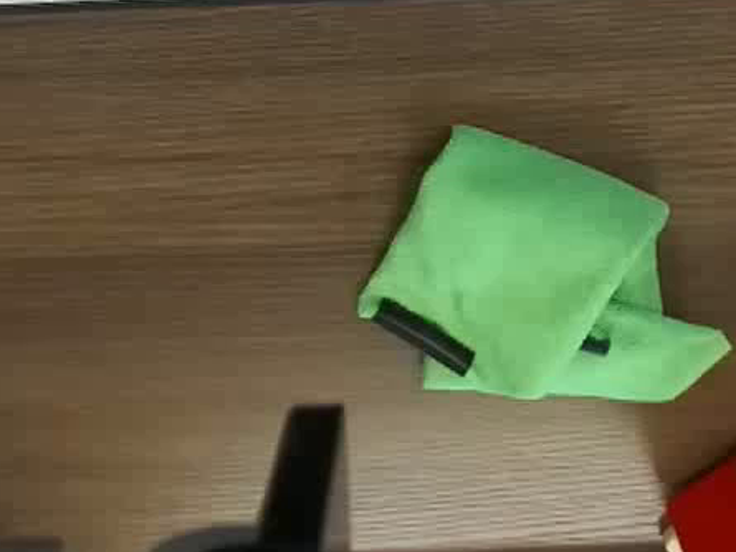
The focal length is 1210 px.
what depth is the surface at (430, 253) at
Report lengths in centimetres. 52.4 cm.
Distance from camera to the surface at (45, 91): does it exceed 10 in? Yes
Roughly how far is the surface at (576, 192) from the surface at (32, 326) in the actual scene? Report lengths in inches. Around 9.9 in.
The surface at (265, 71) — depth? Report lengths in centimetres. The depth is 50.3 cm.
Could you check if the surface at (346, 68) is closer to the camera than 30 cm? No
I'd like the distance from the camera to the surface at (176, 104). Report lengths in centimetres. About 51.0 cm from the camera.
